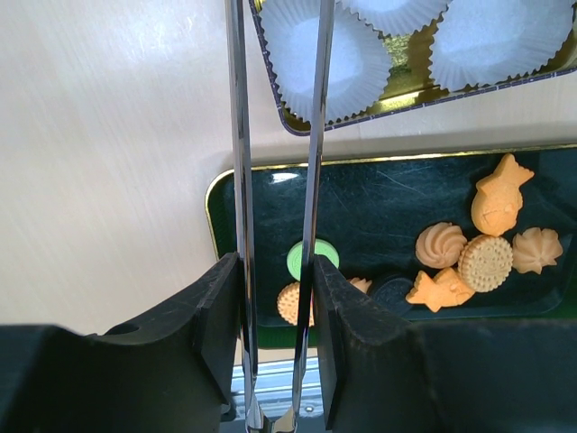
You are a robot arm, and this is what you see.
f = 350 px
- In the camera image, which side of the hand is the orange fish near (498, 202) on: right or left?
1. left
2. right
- 2. right
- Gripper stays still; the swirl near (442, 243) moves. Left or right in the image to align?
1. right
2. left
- 2. left
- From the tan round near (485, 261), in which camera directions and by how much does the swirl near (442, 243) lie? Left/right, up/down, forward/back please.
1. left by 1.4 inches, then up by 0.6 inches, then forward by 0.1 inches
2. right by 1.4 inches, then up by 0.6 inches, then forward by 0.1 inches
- 1. left by 1.4 inches, then up by 0.6 inches, then forward by 0.1 inches
